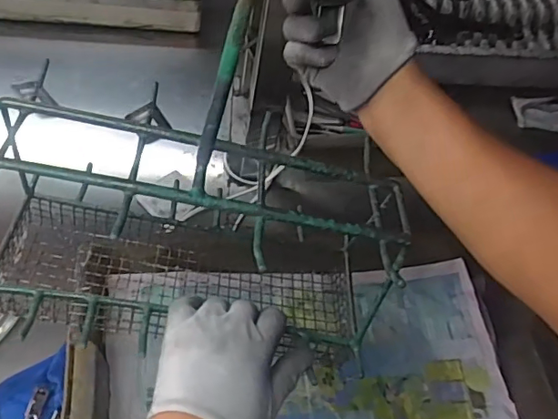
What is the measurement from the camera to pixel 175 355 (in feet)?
1.199

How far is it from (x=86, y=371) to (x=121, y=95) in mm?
580

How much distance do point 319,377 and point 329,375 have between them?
0.045ft

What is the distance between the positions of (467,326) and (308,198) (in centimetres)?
31.3

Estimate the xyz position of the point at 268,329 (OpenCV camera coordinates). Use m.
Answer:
(-0.009, 0.091, 0.399)

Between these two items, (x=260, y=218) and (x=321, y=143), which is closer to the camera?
(x=260, y=218)

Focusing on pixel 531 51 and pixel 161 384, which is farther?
pixel 531 51

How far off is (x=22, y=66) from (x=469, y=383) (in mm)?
935

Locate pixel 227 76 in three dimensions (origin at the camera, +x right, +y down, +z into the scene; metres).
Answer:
(-0.031, -0.077, 0.299)

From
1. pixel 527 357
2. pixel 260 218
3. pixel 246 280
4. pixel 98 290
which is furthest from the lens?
pixel 527 357

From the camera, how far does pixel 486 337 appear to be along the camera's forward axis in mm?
711

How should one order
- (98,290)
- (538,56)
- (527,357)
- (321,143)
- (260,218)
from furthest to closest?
1. (538,56)
2. (321,143)
3. (527,357)
4. (98,290)
5. (260,218)

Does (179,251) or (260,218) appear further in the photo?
(179,251)

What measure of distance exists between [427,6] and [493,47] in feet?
0.514

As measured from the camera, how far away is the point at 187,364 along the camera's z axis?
35.9 centimetres

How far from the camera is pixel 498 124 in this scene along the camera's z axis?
3.487 ft

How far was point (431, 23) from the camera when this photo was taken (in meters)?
1.083

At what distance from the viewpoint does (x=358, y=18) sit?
0.372 m

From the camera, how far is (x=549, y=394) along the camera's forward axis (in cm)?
63.8

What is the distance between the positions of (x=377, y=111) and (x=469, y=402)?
0.500 metres

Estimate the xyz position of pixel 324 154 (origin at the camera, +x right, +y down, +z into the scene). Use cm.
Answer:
(7.5, -9.4, 89.5)

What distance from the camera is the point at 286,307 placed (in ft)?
1.656

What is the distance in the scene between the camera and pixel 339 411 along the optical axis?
2.265 feet
